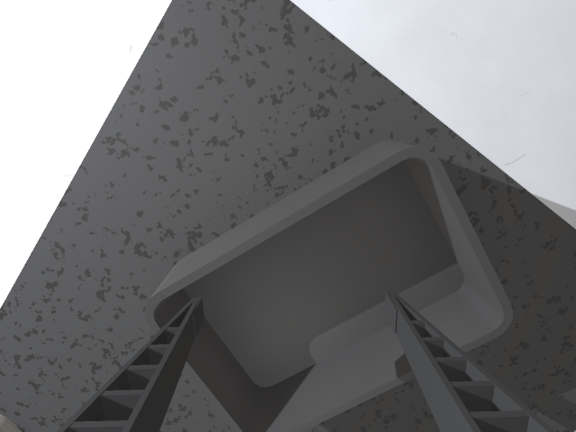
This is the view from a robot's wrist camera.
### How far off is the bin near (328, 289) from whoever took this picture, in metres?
0.269

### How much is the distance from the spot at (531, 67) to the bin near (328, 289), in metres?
0.199

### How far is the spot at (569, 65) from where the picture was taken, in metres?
0.230

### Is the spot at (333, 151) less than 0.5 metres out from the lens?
yes

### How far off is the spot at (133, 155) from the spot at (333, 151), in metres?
0.136

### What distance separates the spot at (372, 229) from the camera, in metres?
0.256

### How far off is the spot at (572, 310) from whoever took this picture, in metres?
0.277

